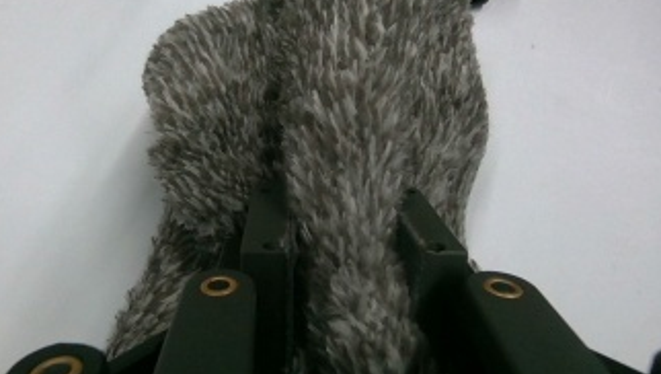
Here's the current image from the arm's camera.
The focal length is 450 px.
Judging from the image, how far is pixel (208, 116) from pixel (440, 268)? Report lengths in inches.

Best guess: 2.2 in.

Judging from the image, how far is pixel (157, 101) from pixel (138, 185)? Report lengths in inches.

Best guess: 2.1 in.

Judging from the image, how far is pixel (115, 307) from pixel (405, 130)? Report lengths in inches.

Best guess: 3.7 in.

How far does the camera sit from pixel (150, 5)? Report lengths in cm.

Estimated at 16.8 cm.

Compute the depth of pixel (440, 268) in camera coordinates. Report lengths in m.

It's roughly 0.075 m from the lens.

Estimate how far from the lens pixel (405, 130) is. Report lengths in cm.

Looks like 8.8 cm.

